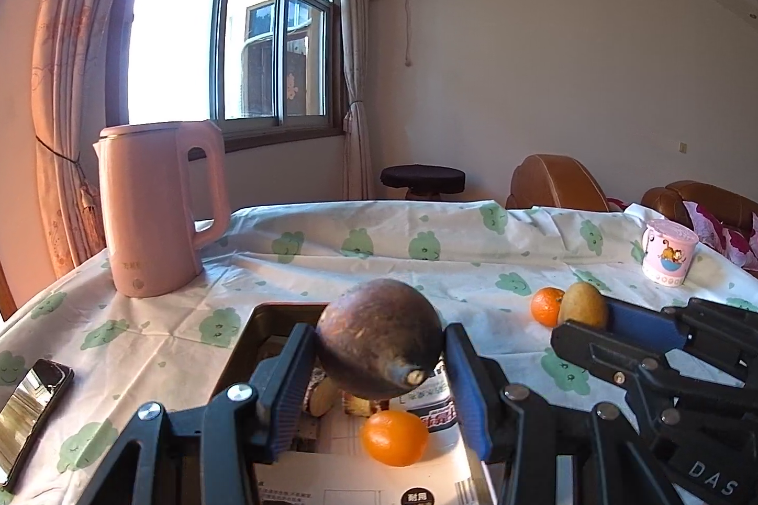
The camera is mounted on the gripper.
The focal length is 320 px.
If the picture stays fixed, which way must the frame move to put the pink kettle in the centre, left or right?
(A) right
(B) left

(B)

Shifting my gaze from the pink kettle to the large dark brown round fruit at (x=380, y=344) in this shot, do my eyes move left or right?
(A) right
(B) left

(A)

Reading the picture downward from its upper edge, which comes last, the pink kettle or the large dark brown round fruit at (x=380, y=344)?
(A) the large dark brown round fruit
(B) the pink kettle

(A)

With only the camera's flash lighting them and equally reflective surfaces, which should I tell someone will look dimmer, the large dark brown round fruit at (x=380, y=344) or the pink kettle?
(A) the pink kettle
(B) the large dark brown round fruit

(A)

